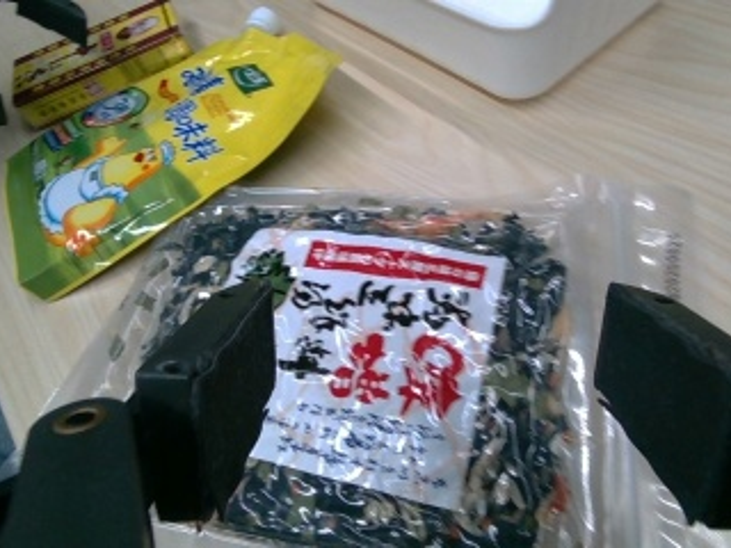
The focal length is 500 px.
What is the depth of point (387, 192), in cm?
23.8
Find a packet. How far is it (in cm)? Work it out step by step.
Pixel: (124, 165)
Endpoints: (14, 241), (309, 41)
Apparent span = √((309 - 14)² + (241 - 41)²) = 356 px
Real span ≈ 20.4 cm
Depth = focal length · real span / apparent span = 500 · 20.4 / 356 = 28.7 cm
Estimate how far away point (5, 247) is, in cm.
28.7
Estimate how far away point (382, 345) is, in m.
0.19
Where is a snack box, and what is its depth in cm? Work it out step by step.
Pixel: (67, 74)
Endpoints: (15, 99), (177, 30)
Apparent span = √((177 - 15)² + (99 - 30)²) = 176 px
Real span ≈ 11.6 cm
Depth = focal length · real span / apparent span = 500 · 11.6 / 176 = 33.0 cm
